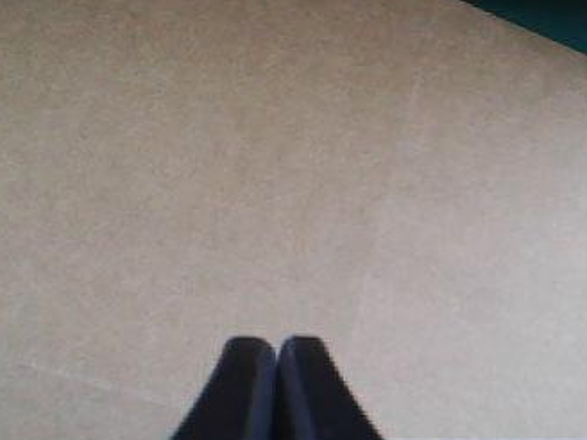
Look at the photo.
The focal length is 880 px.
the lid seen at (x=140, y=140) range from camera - 289 millimetres
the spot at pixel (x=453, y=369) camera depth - 249 millimetres
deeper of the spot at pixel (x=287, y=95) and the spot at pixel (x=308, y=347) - the spot at pixel (x=287, y=95)
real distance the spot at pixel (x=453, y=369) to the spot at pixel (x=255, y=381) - 154 millimetres
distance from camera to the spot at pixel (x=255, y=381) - 104 millimetres
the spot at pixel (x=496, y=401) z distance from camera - 244 millimetres
